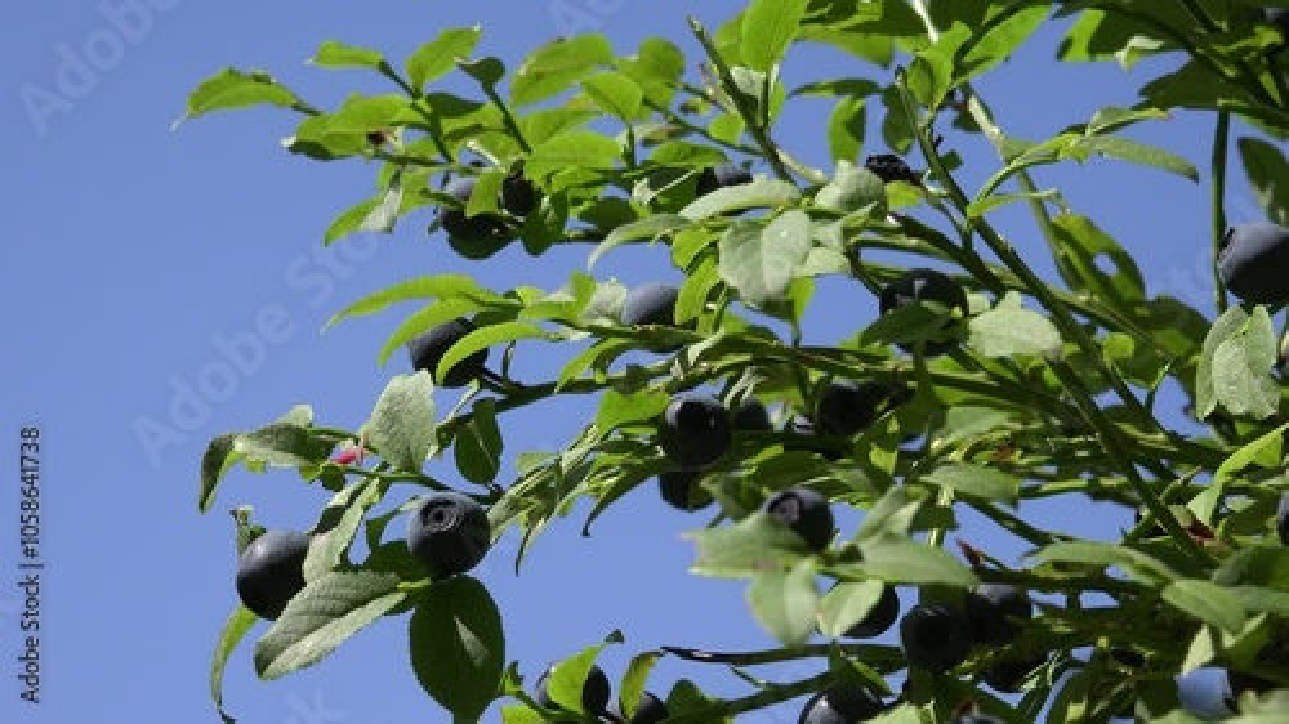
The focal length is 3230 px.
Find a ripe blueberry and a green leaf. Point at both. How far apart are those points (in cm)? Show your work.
Ripe blueberry: at (926, 292), depth ≈ 30.6 cm
Green leaf: at (421, 292), depth ≈ 32.9 cm
Offset across the image ≈ 4.9 cm
Depth offset = 32.9 - 30.6 = 2.3 cm
Distance = √(offset across the image² + depth offset²) = √(4.9² + 2.3²) = 5.4 cm
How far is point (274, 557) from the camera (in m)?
0.317
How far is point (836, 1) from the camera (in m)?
0.375
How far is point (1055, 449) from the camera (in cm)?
35.0
